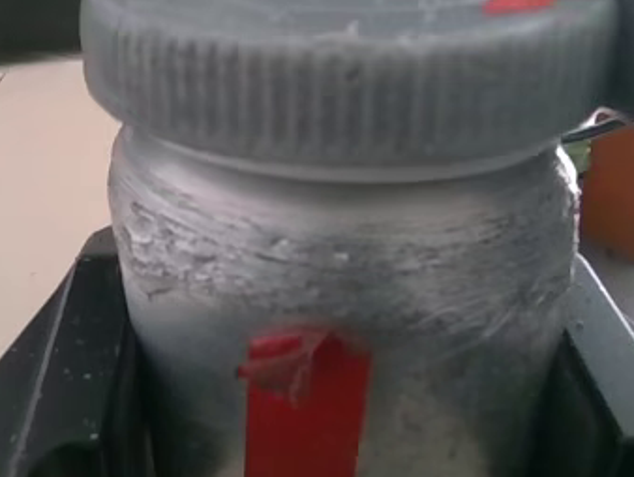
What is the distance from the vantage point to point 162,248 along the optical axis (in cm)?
6.0

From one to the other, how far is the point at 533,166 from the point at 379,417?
0.024 meters

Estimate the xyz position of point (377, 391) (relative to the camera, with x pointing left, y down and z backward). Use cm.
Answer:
(-0.5, 1.2, -6.1)

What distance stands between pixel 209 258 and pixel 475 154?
22mm

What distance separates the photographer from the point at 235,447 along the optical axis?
0.215ft

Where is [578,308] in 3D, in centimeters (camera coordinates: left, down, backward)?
(-2.5, 0.7, -7.4)

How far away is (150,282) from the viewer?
63 mm

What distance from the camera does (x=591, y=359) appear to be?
0.068 m

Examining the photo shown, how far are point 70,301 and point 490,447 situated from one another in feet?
0.133

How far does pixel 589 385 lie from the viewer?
0.217 feet

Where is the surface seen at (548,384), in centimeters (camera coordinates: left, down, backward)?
(-2.1, 1.3, -7.1)

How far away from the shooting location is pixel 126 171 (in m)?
0.062

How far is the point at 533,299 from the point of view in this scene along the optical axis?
0.064 m

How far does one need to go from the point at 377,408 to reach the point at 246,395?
11 millimetres

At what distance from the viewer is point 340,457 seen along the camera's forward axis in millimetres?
64

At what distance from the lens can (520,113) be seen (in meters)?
0.056
